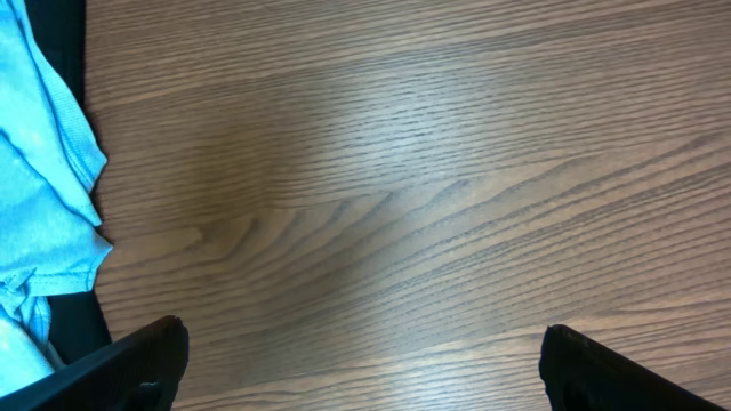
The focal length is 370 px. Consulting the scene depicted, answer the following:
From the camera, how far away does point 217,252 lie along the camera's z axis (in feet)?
0.83

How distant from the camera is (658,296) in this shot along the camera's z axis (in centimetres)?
28.1

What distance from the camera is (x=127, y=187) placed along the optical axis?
0.797 feet

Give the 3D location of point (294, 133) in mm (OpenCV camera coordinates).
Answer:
(-48, -49, 246)

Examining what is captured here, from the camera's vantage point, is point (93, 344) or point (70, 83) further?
point (93, 344)

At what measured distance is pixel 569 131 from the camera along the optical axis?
258mm

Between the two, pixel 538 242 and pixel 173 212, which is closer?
pixel 173 212

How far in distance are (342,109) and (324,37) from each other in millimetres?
47

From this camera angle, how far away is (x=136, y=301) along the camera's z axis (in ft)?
0.83

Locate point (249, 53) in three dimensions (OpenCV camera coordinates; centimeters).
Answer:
(-7.5, -9.8, 23.7)

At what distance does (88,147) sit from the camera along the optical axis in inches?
8.89

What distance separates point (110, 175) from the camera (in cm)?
24.1

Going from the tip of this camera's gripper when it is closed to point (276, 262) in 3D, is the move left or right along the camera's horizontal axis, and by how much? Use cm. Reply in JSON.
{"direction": "left", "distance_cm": 6.1}

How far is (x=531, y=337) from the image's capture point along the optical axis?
278 mm

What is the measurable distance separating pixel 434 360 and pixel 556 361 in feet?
0.66

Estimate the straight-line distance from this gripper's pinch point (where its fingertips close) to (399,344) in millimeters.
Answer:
190

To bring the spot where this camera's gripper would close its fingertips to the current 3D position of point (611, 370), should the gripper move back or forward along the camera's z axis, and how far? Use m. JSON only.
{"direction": "back", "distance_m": 0.025}

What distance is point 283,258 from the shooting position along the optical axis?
25.7cm

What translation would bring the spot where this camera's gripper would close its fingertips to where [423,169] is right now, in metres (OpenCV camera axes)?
(0.039, -0.059, 0.160)

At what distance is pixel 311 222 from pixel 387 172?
6.2cm

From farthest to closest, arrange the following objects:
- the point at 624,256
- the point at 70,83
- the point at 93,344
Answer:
the point at 624,256 → the point at 93,344 → the point at 70,83

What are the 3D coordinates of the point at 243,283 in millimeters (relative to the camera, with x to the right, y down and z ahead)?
(-85, 54, 257)

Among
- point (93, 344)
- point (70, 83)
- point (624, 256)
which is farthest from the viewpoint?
point (624, 256)

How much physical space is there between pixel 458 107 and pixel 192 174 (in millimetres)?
183

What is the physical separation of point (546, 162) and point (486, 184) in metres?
0.05

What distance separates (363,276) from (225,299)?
0.320ft

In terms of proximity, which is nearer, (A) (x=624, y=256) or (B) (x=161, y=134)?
(B) (x=161, y=134)
